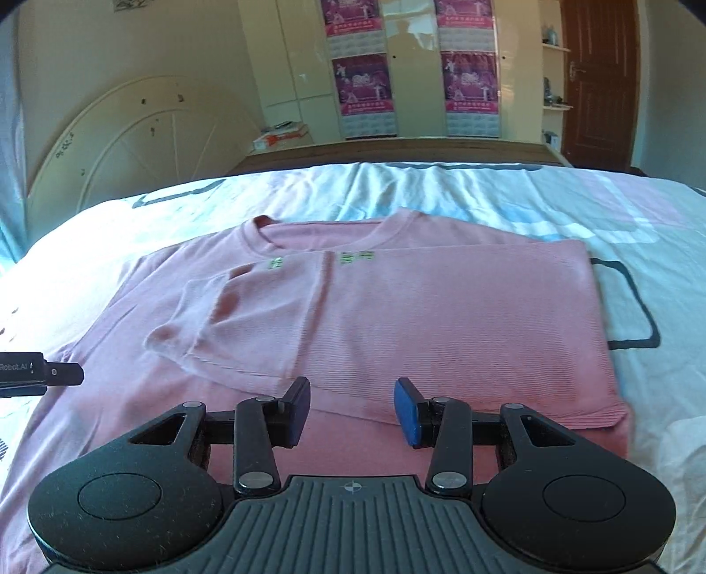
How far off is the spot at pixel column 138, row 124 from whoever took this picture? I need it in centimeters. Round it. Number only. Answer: 107
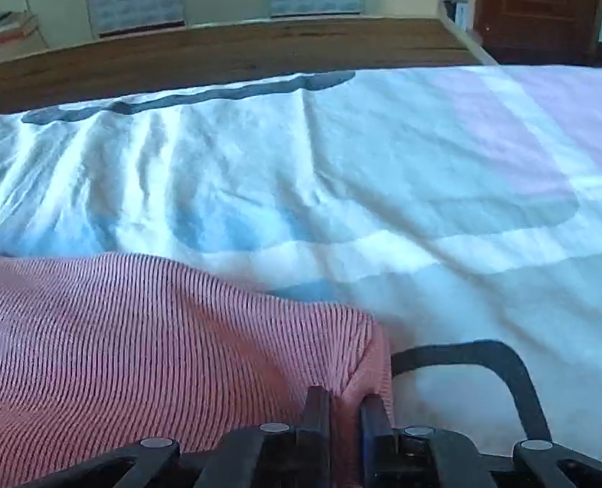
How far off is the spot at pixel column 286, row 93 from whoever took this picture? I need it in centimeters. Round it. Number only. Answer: 34
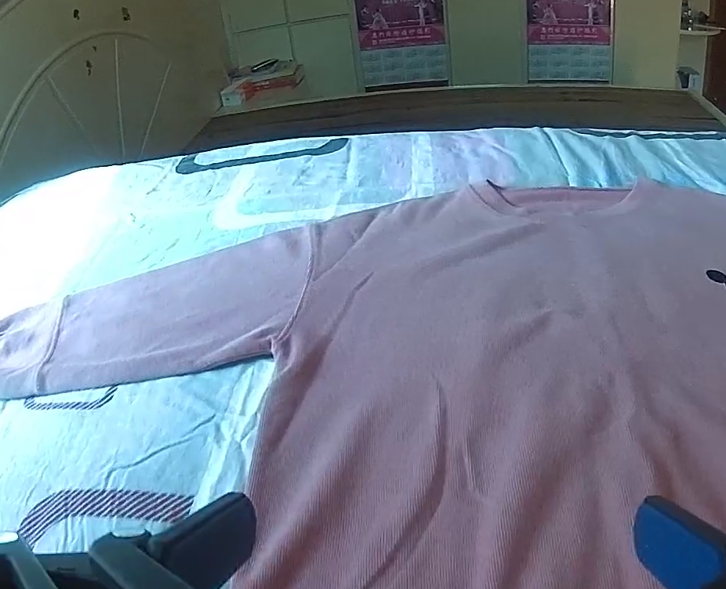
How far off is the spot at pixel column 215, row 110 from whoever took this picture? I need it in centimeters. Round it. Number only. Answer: 234
